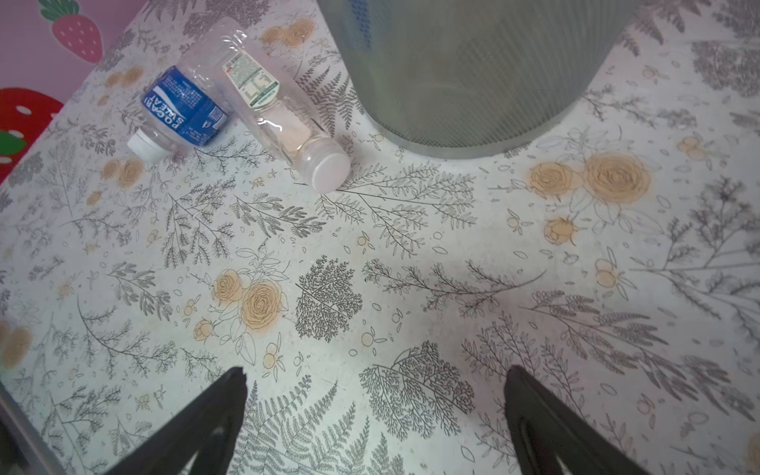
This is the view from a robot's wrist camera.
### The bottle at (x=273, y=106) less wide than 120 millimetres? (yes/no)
yes

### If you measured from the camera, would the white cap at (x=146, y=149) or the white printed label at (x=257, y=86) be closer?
the white printed label

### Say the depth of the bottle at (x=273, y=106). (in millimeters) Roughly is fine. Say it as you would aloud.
two hundred twenty millimetres

